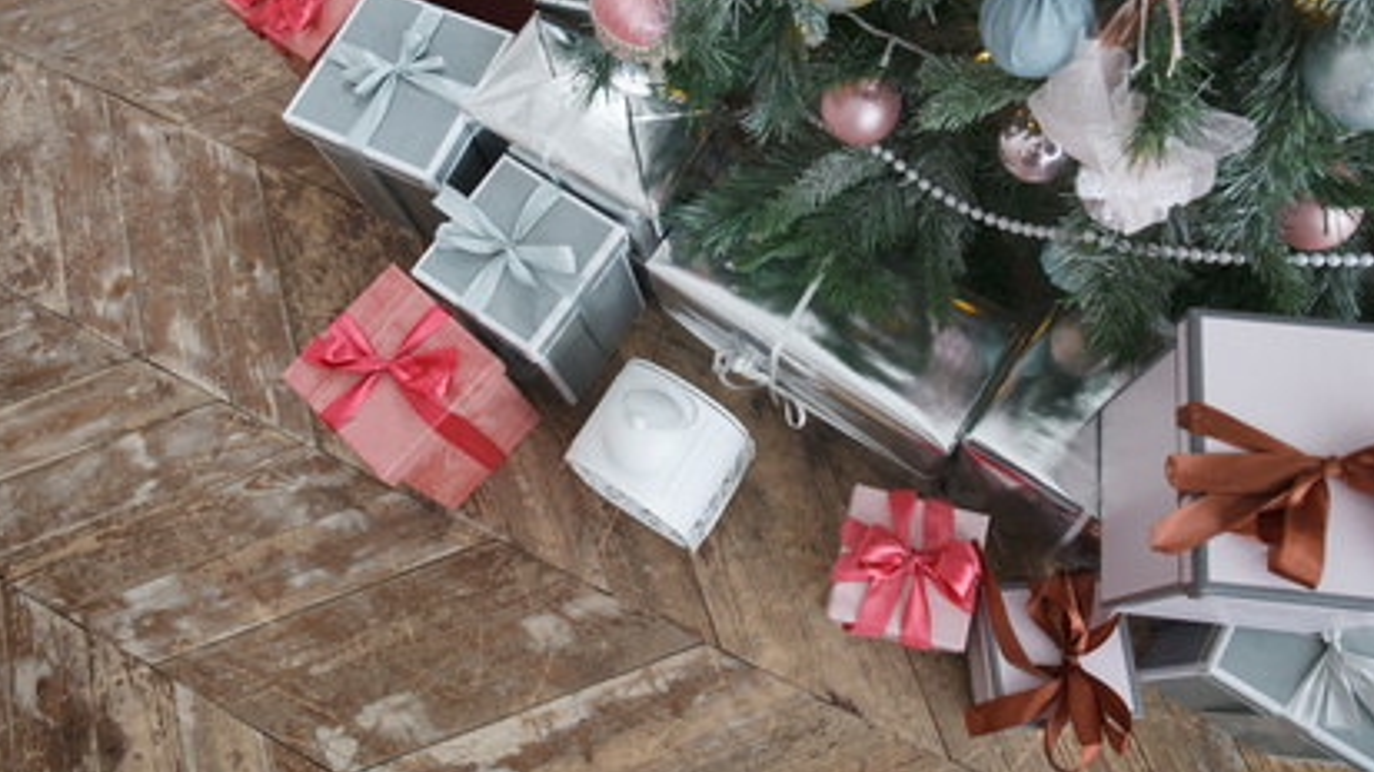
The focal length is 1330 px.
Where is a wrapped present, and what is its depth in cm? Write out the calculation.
Pixel: (843, 357)
Edge pixels: (657, 294), (986, 397)
Span in the image = sqrt((986 - 657)^2 + (397 - 294)^2) = 345 px
Physical span: about 31.4 cm
Depth = focal length * physical span / span in the image = 1330 * 31.4 / 345 = 121.0 cm
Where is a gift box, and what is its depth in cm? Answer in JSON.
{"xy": [1299, 480], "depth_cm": 89.3}
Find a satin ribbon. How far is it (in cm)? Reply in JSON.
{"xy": [1302, 500], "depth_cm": 88.8}
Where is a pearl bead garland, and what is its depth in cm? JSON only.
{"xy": [1136, 247], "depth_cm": 103.5}
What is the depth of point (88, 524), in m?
1.424
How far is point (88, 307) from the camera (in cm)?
152.1
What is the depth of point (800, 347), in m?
1.216
